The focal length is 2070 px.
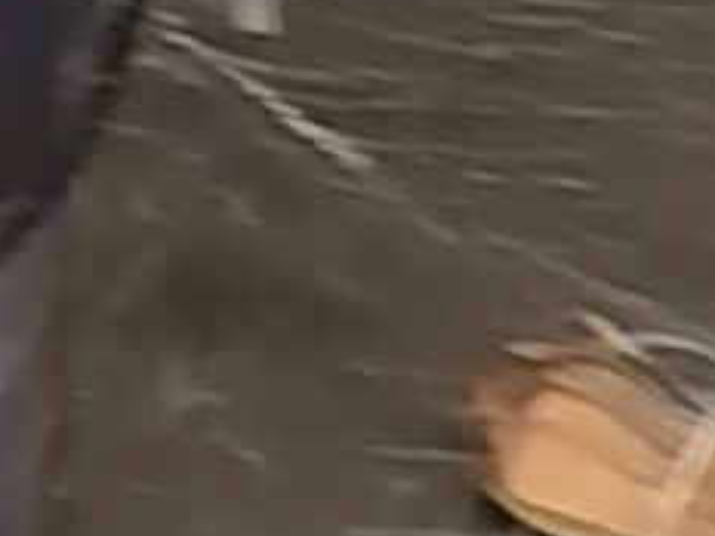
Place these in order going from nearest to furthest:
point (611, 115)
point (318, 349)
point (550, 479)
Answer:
point (550, 479) → point (318, 349) → point (611, 115)

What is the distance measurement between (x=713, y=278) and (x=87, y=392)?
230 mm

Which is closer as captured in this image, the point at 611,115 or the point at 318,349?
the point at 318,349

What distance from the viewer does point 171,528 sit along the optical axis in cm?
61.5

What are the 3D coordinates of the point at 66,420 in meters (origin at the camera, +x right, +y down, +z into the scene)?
(-0.090, 0.048, 0.659)

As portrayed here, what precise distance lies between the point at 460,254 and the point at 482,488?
138 millimetres

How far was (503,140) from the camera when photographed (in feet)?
2.649

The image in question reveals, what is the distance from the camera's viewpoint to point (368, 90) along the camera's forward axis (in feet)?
2.701

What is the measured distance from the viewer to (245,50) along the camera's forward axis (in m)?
0.850

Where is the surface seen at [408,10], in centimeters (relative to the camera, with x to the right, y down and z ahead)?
(2.2, -10.9, 88.4)

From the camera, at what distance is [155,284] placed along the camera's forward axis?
2.316 ft

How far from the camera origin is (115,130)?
782 mm

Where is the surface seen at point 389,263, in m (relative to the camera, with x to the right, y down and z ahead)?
(0.012, -0.002, 0.738)

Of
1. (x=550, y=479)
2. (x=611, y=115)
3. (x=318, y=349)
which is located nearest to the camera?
(x=550, y=479)

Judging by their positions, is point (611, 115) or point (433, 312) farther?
point (611, 115)

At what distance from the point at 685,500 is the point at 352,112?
271mm

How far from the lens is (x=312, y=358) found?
0.683 m

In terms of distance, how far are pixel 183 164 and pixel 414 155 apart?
88mm

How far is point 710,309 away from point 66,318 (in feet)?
0.728

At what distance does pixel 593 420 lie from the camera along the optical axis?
1.948 ft

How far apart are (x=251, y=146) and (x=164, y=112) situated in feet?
0.121

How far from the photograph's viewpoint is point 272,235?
2.456 ft
